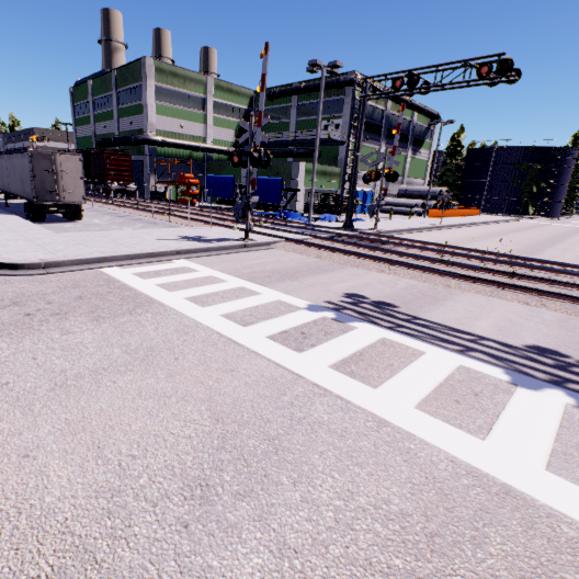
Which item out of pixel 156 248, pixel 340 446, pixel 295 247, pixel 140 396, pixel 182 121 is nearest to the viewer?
pixel 340 446

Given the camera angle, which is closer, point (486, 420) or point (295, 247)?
point (486, 420)

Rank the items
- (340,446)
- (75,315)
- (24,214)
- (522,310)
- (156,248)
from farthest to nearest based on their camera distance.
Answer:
(24,214), (156,248), (522,310), (75,315), (340,446)

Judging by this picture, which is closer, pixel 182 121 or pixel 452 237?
pixel 452 237

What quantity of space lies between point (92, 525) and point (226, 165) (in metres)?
44.7

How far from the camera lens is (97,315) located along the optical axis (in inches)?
268

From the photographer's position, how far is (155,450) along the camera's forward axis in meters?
3.54

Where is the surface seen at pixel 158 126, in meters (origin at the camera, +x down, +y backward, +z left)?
(-18.91, -39.94, 15.28)

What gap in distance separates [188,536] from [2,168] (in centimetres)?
3144

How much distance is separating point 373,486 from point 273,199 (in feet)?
85.1

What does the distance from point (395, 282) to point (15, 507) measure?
10419 millimetres

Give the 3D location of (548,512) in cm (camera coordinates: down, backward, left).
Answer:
(202, -332, -234)

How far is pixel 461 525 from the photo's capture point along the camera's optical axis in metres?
3.09

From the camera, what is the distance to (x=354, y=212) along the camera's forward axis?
4261 cm

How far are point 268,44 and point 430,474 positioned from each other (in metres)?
14.6

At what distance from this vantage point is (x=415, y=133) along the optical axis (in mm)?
53075

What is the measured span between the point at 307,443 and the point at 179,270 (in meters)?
8.09

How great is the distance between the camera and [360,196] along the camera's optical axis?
42.5 m

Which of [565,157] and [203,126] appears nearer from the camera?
[203,126]

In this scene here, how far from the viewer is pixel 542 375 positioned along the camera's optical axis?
19.5 ft

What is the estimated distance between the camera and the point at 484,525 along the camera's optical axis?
3.12m

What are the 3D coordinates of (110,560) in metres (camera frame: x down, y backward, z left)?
(1.98, -2.48, 1.31)

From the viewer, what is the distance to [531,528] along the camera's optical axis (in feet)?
10.3
